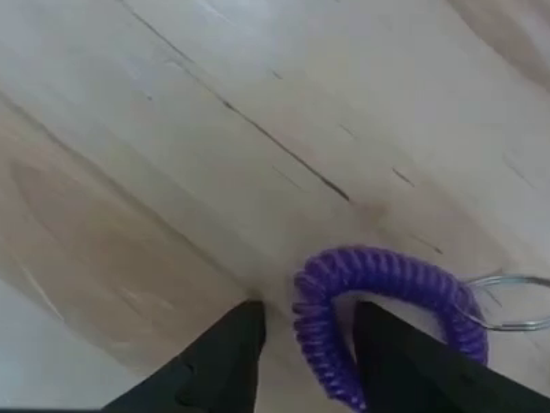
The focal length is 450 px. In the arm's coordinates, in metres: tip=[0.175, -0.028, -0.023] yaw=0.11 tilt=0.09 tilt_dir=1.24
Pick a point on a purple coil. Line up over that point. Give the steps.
Purple coil: at (348, 270)
Where the gripper would land: (305, 315)
Gap right in the picture ≈ 0.009 m
Gap up in the picture ≈ 0.014 m
Picture right, in the arm's axes = (cos(yaw), sin(yaw)) = (cos(0.11), sin(0.11)) = (0.994, 0.110)
Picture up, in the arm's axes = (-sin(yaw), cos(yaw)) = (-0.110, 0.994)
Move = gap right × picture right + gap up × picture up = 0.009 × (0.994, 0.110) + 0.014 × (-0.110, 0.994) = (0.007, 0.015) m
Goal = tip + move = (0.175, -0.028) + (0.007, 0.015) = (0.182, -0.013) m
Distance to move = √(0.007² + 0.015²) = 0.017 m
Lined up already (within 0.02 m)? 0.017 < 0.02, so yes
